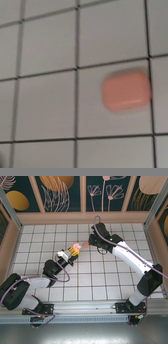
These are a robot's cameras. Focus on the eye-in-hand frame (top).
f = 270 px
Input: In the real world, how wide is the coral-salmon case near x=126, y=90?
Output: 5.9 cm
